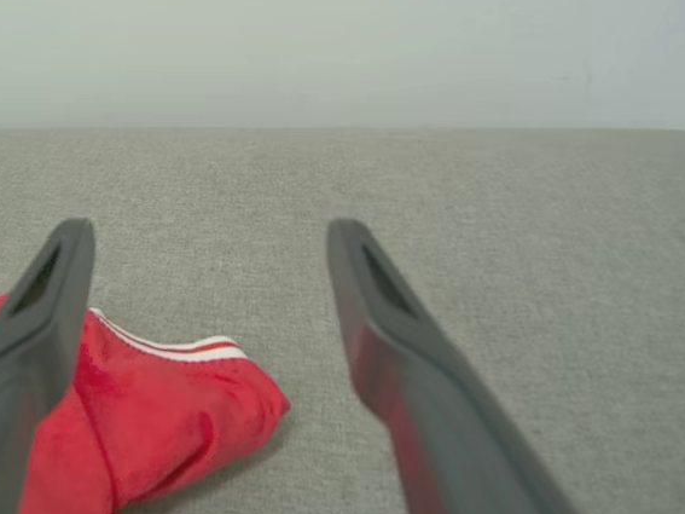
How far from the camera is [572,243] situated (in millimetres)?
352

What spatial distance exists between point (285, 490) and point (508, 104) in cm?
49.5

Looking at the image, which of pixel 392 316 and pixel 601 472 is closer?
pixel 392 316

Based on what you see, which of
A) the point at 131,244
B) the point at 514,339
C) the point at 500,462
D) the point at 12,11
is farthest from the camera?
the point at 12,11

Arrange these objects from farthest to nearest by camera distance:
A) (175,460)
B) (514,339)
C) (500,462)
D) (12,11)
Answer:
(12,11), (514,339), (175,460), (500,462)

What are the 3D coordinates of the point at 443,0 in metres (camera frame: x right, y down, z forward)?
(0.091, -0.234, 0.550)

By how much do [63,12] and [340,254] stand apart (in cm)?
55.7

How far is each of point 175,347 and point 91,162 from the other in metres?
0.209

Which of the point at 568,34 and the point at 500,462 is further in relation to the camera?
the point at 568,34

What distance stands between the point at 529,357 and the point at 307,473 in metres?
0.114

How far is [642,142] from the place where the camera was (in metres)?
0.465

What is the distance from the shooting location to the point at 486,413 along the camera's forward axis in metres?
0.079

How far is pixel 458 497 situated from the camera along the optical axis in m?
0.071

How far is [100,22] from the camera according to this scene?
533 millimetres

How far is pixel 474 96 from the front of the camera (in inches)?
24.20

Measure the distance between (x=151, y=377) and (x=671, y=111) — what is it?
23.50 inches

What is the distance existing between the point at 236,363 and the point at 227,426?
0.031m

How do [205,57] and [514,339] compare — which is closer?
[514,339]

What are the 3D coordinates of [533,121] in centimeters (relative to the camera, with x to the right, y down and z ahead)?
(18.6, -13.7, 63.6)

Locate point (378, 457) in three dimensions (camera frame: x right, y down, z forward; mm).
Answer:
(12, 77, 244)

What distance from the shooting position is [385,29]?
0.563 m

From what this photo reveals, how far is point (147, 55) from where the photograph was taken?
558 millimetres

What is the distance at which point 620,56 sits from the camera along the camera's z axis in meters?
0.598
